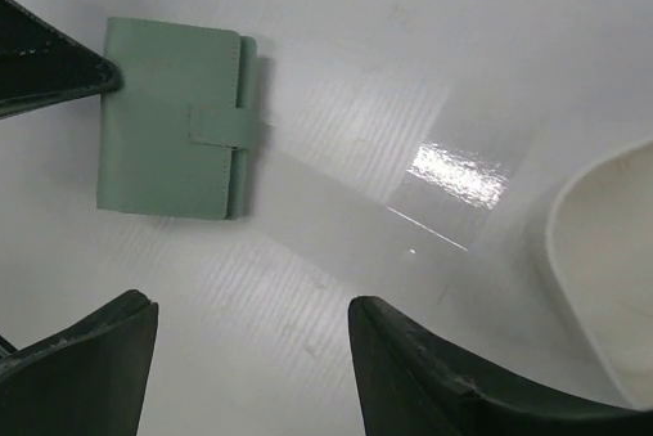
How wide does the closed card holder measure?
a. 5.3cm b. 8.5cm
b. 8.5cm
